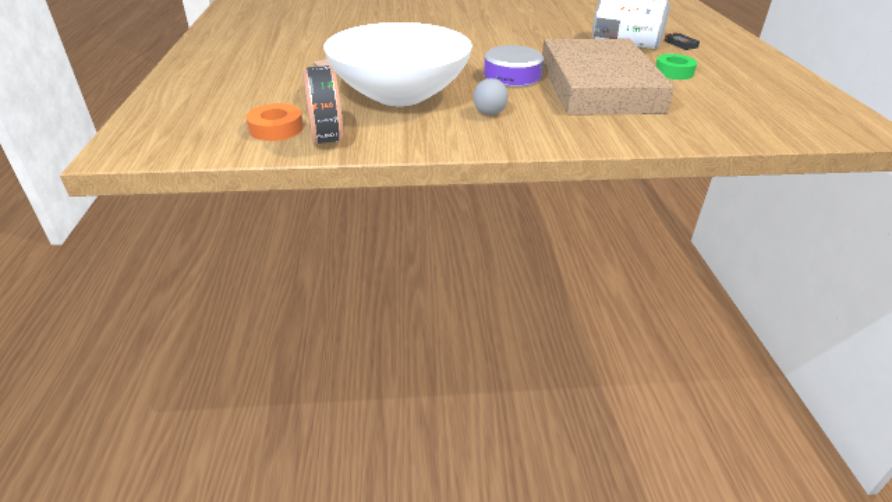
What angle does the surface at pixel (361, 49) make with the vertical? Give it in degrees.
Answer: 36
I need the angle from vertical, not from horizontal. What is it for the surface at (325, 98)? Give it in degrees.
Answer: 33
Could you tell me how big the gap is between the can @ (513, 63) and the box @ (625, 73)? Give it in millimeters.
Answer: 11
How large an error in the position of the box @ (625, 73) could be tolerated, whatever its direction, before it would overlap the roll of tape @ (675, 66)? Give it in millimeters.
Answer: 34
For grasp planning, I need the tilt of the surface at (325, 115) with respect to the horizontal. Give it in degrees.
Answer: 82
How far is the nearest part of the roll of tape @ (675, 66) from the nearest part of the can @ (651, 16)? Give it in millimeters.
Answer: 53
